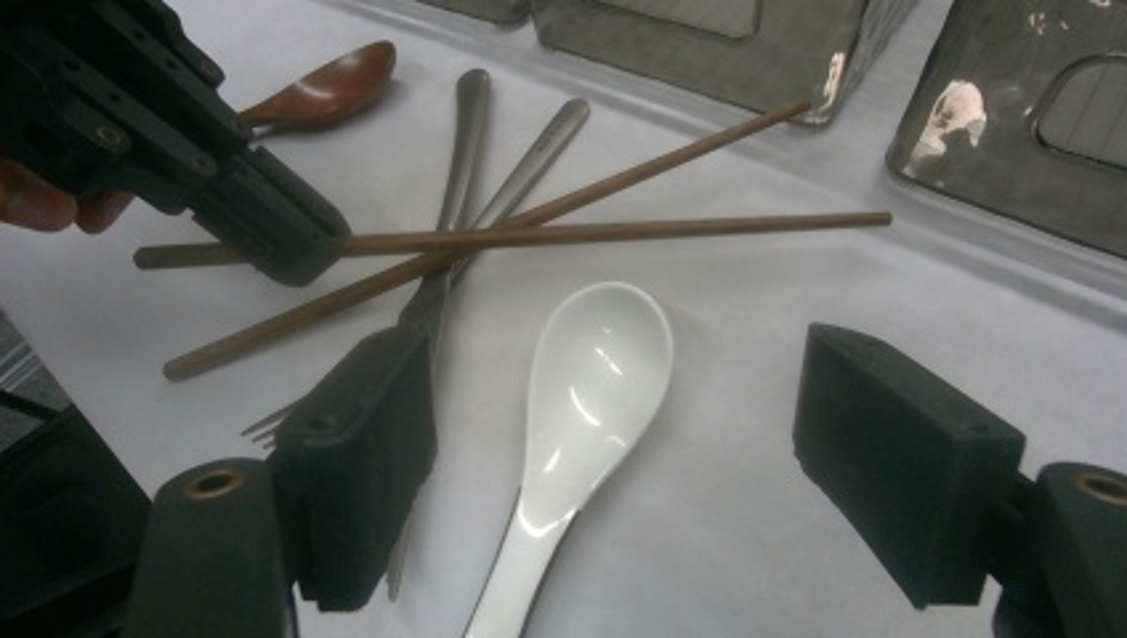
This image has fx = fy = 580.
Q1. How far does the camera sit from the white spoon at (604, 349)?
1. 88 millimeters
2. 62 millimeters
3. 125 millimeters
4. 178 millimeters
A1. 4

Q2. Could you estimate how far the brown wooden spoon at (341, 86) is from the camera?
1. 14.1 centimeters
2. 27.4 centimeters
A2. 2

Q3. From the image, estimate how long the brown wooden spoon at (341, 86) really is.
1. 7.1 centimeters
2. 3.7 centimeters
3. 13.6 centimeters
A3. 1

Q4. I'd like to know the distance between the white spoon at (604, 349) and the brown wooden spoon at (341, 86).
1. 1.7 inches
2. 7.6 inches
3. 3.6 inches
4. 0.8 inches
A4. 2

